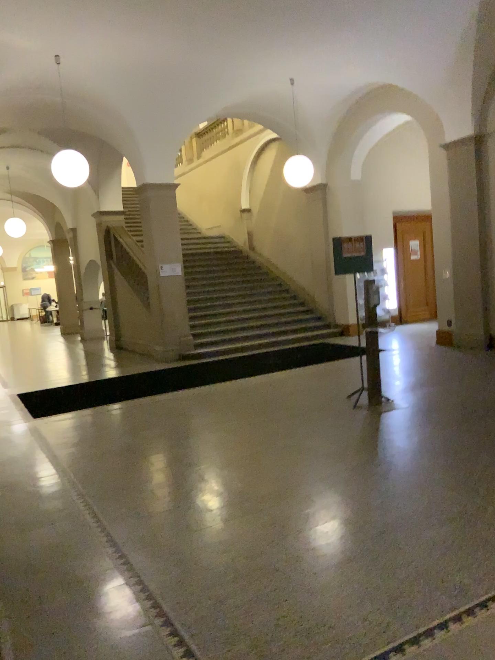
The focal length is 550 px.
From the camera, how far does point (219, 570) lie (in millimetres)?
2795

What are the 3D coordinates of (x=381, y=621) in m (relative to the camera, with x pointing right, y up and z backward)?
(0.57, -1.25, -2.31)

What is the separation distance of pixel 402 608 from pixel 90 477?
105 inches

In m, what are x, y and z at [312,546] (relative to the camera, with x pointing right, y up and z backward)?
(0.35, -1.20, -2.96)

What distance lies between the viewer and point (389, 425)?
4.95 metres

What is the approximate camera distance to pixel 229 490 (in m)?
3.83

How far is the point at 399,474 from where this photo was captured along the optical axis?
3.86 meters

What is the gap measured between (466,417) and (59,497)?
348cm

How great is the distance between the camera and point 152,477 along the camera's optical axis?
13.7 ft

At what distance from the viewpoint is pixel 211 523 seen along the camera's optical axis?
3328mm

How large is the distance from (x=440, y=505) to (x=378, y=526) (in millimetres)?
478

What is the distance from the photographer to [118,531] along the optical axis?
130 inches

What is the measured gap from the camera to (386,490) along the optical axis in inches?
143

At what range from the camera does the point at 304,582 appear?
2631 mm

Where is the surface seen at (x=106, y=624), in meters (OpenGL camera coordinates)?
(-0.62, -1.33, -2.43)
